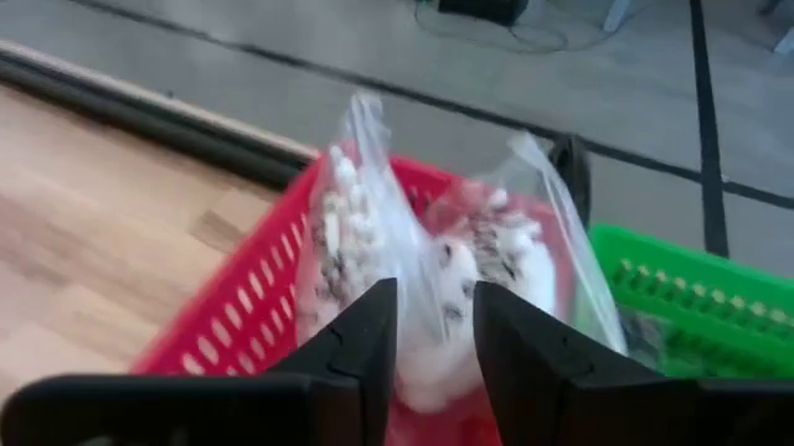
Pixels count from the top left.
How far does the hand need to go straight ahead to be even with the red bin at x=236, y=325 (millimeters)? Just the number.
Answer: 25
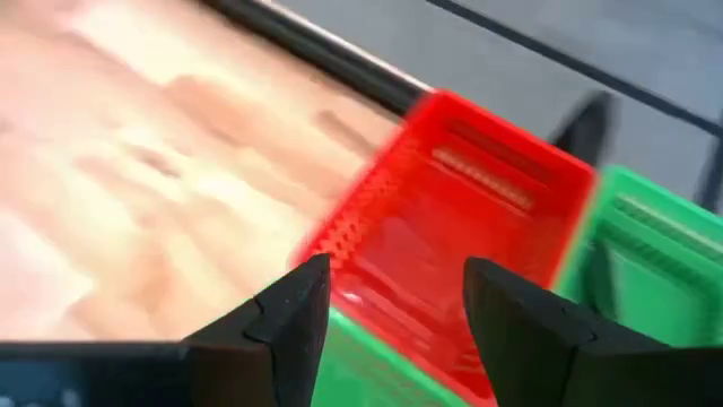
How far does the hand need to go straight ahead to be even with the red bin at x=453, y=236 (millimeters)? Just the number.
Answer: 132
